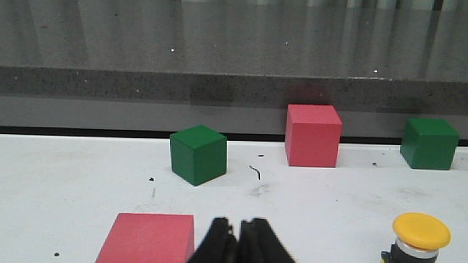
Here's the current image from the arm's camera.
Question: How wide is the green cube near (197,147) where the fingers would close on it?
A) 10 centimeters
B) 6 centimeters
C) 4 centimeters
D) 17 centimeters
Answer: B)

Question: Estimate how far from the lens the green cube near (197,147) is.
A) 46 centimeters
B) 28 centimeters
C) 75 centimeters
Answer: A)

Question: Figure out whether the red cube near (314,125) or the yellow cap near (420,231) is nearer the camera.
A) the yellow cap
B) the red cube
Answer: A)

Question: The yellow cap near (420,231): how wide?
A) 4 centimeters
B) 5 centimeters
Answer: A)

